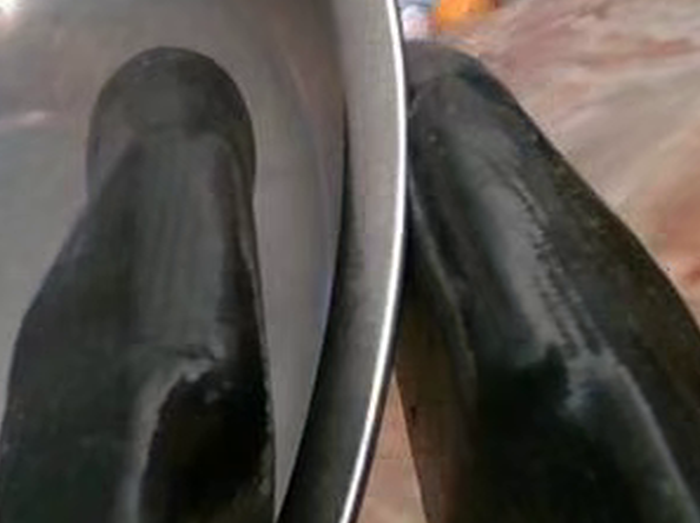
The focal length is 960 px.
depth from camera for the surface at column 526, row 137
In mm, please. 77 millimetres
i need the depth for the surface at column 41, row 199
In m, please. 0.158 metres
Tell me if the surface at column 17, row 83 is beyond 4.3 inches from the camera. yes
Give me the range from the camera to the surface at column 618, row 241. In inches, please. 2.8 inches
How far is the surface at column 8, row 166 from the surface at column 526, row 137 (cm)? 11.7 centimetres
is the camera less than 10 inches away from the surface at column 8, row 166 yes
